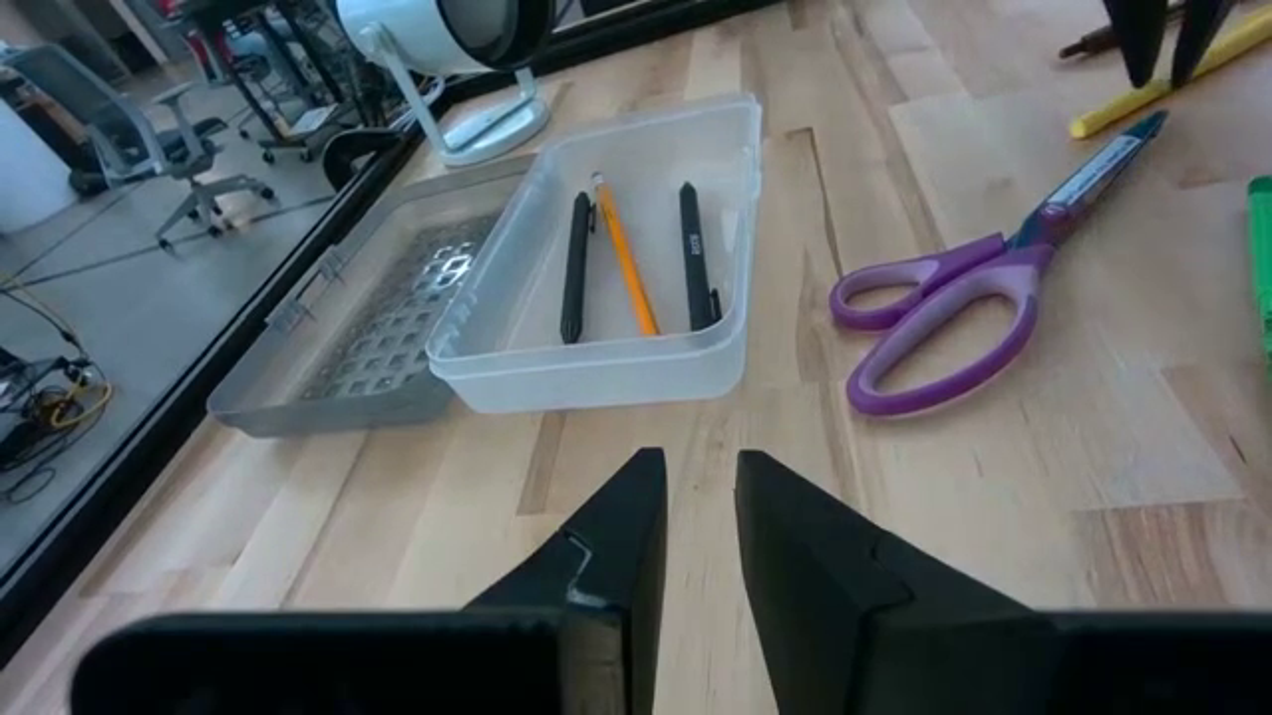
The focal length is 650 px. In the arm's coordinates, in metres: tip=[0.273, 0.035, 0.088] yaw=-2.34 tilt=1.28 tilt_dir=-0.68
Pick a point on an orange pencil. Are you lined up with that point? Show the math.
Orange pencil: pixel (631, 267)
Spot straight below the gripper: below the image
Gap right in the image ≈ -0.038 m
Gap up in the image ≈ 0.211 m
Image right, in the arm's axes = (cos(yaw), sin(yaw)) = (cos(-2.34), sin(-2.34)) = (-0.696, -0.718)
Image up, in the arm's axes = (-sin(yaw), cos(yaw)) = (0.718, -0.696)
Move = gap right × image right + gap up × image up = -0.038 × (-0.696, -0.718) + 0.211 × (0.718, -0.696) = (0.178, -0.120) m
Target = tip + move = (0.273, 0.035) + (0.178, -0.120) = (0.451, -0.085) m
Distance to move = √(0.178² + (-0.120)²) = 0.215 m
Lined up (within 0.02 m)? 0.215 ≥ 0.02, so no
